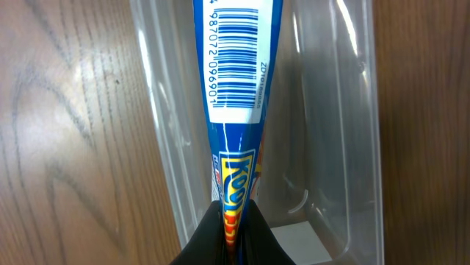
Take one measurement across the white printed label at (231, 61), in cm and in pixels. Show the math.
True span ≈ 1.9 cm
Edge pixels: (203, 61), (269, 61)
Apparent span = 269 − 203 = 66 px
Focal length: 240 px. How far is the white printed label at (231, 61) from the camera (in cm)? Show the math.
Distance = focal length × true span ÷ apparent span = 240 × 1.9 ÷ 66 = 6.9 cm
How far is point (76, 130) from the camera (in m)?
0.232
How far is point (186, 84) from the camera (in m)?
0.232
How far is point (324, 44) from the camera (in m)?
0.235
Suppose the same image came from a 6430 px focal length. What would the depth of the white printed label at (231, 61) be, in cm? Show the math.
Distance = focal length × true span ÷ apparent span = 6430 × 1.9 ÷ 66 = 185.1 cm
